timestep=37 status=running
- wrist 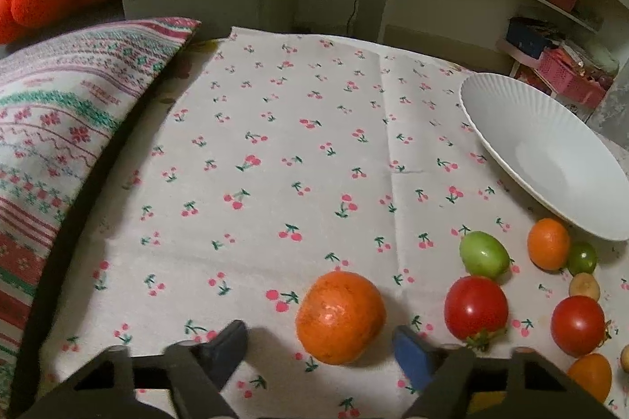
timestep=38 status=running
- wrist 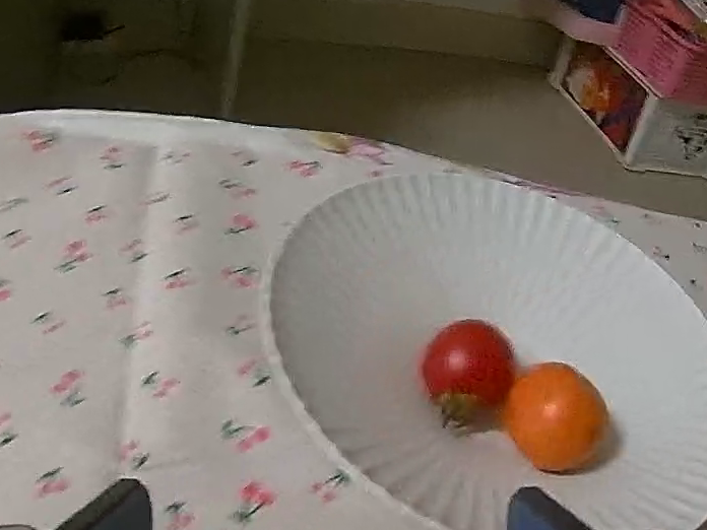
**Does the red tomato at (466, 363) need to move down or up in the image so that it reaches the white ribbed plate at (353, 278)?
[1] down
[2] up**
2

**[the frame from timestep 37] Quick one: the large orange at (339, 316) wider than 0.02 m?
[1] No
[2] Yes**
2

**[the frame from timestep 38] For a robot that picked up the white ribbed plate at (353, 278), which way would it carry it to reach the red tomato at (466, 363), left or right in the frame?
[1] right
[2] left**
1

